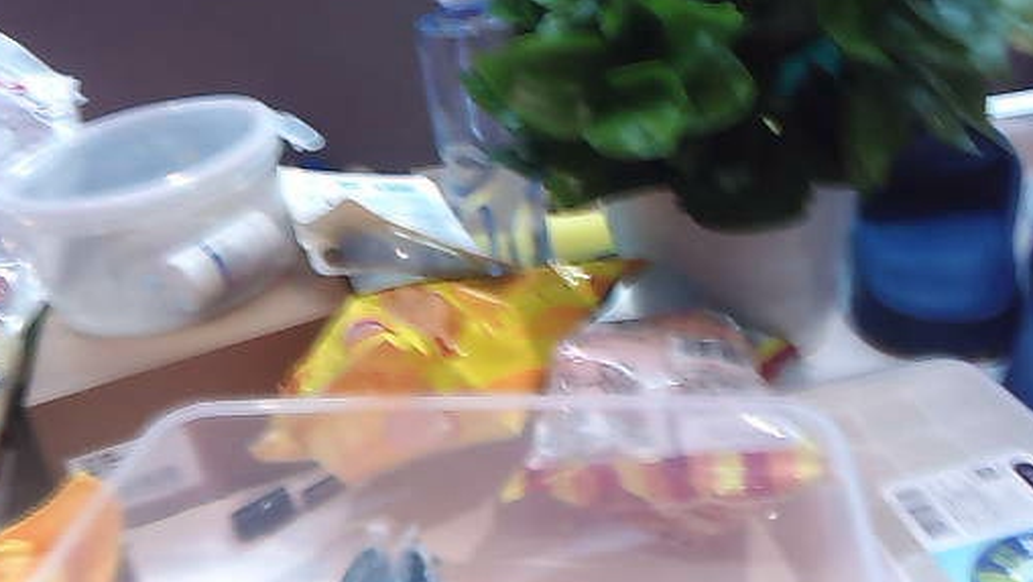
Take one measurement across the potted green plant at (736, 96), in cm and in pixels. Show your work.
Physical size ≈ 22.4 cm
Edges: (490, 112), (993, 81)
Size in the image = sqrt((993 - 490)^2 + (112 - 81)^2) = 504 px
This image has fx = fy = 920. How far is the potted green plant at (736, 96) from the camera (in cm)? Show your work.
Distance = focal length * physical size / size in the image = 920 * 22.4 / 504 = 40.9 cm
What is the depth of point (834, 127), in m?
0.42
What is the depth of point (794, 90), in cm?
40.3
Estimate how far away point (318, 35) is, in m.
0.68
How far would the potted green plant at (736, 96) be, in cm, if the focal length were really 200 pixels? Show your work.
Distance = focal length * physical size / size in the image = 200 * 22.4 / 504 = 8.9 cm
